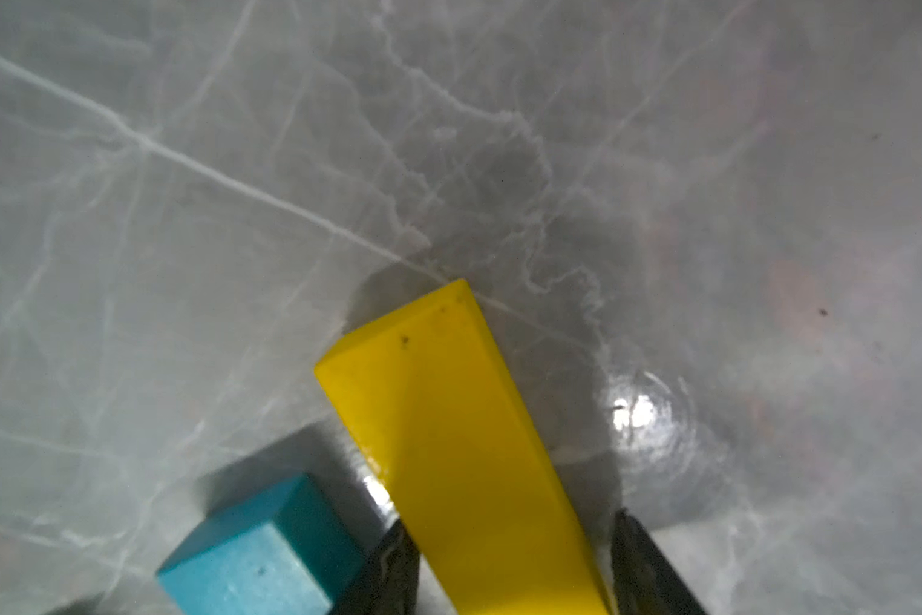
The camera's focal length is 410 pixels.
On the wrist cam picture, the yellow bar at pixel x=458, y=451 is away from where the fingers aim, vertically, by 3 centimeters up.
